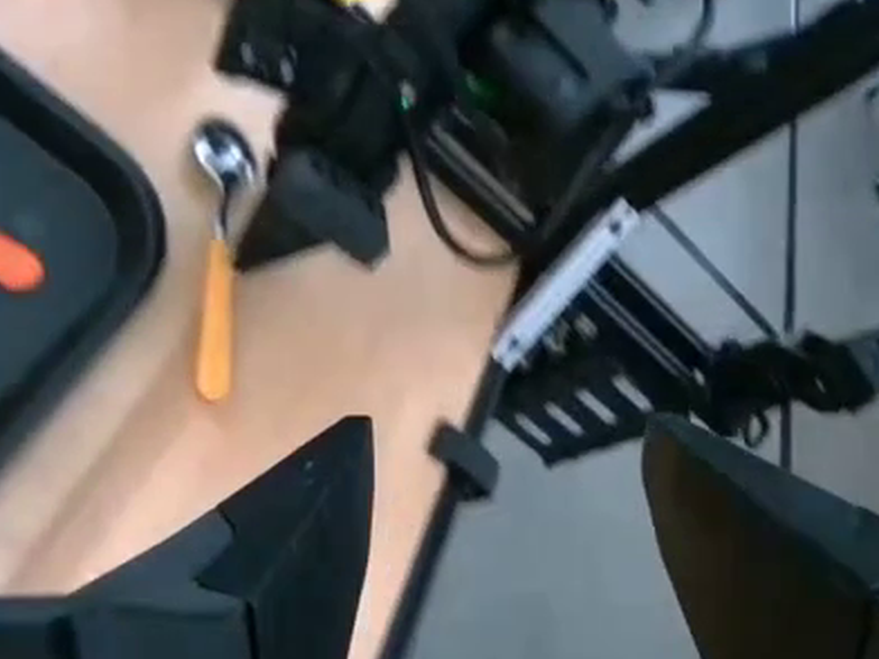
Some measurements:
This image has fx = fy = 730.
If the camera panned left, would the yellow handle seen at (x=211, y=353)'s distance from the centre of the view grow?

no

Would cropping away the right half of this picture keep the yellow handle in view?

yes

